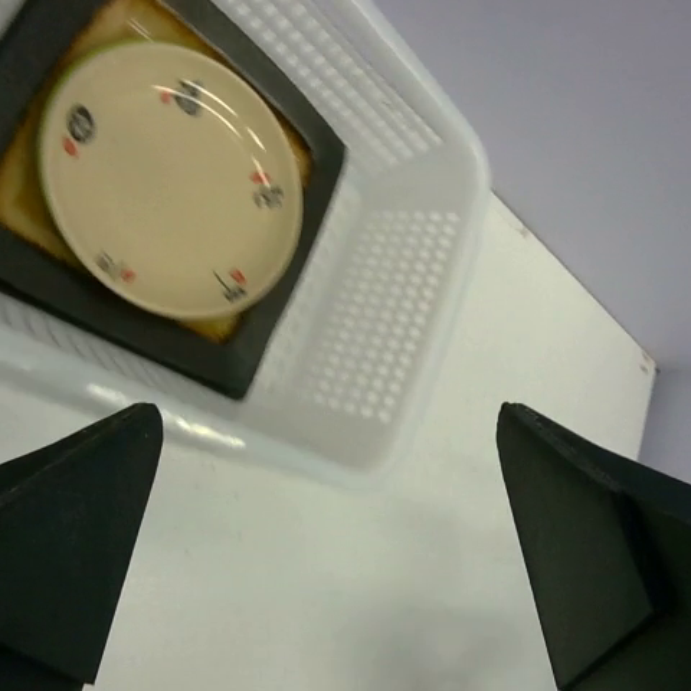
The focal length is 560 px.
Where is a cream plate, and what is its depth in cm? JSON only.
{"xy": [170, 176], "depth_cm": 30.8}
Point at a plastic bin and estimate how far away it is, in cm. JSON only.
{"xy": [389, 318], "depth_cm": 40.3}
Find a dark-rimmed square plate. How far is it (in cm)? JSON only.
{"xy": [311, 189], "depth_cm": 38.3}
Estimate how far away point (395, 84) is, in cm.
36.2
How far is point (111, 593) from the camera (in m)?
0.119
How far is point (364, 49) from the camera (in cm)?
34.3
